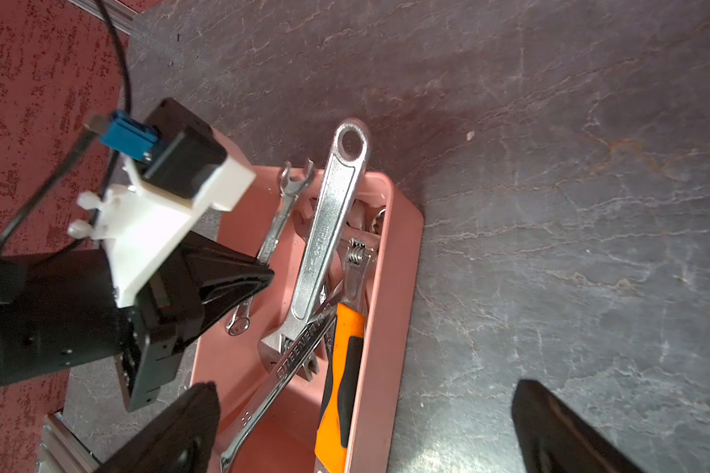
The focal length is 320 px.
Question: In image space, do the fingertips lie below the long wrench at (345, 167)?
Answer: Yes.

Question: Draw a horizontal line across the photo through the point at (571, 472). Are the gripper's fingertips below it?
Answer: No.

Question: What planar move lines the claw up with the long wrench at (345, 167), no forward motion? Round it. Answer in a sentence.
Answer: The offset is 0 inches to the left and 1 inch up.

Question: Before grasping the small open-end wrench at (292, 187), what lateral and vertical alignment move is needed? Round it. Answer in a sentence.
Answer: Move the gripper 2 inches to the left and 0 inches up.

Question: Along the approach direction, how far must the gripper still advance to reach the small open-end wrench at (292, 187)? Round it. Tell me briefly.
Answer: Looks like 6 inches.

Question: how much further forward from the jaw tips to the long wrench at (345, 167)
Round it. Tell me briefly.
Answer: About 5 inches.

